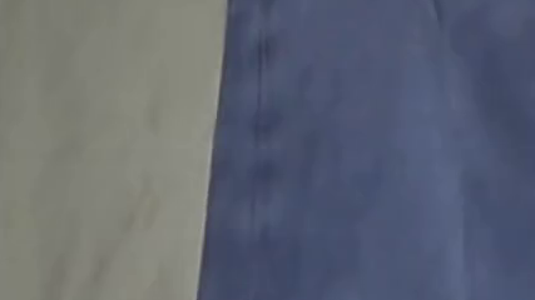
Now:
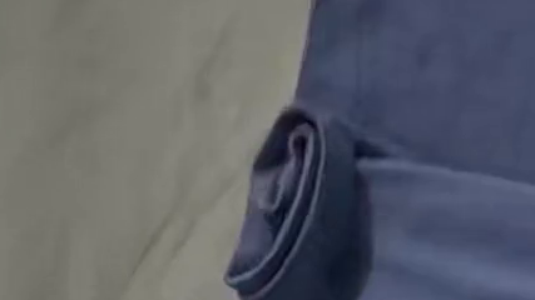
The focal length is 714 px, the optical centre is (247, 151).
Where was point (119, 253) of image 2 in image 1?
[109, 226]
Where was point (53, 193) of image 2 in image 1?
[60, 193]
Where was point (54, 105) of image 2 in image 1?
[53, 138]
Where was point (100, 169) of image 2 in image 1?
[90, 175]
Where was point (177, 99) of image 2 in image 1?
[136, 125]
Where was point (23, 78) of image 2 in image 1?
[29, 122]
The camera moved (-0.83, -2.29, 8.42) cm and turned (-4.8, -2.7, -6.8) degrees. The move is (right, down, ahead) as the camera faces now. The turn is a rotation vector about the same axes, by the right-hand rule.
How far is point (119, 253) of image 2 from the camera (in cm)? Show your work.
In image 1: (109, 226)
Lens distortion: small
Corrected for the turn = (109, 226) rotated by (4.8, 2.7, 6.8) degrees = (140, 151)
Shift in y = 151 - 253 = -102 px
Pixels from centre = 151 - 151 = 0 px
Depth = (focal length · move down - pixels from centre · move ahead) / shift = (714 · (-2.29) - 0 · 8.42) / (-102) = (-1635.06 - 0) / (-102) = -1635.06 / (-102) = 16.0 cm
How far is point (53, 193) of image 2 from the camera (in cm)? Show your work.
In image 1: (60, 193)
Lens distortion: small
Corrected for the turn = (60, 193) rotated by (4.8, 2.7, 6.8) degrees = (95, 113)
Shift in y = 113 - 193 = -80 px
Pixels from centre = 113 - 151 = -38 px
Depth = (focal length · move down - pixels from centre · move ahead) / shift = (714 · (-2.29) - (-38) · 8.42) / (-80) = (-1635.06 - (-319.96)) / (-80) = -1315.1 / (-80) = 16.4 cm
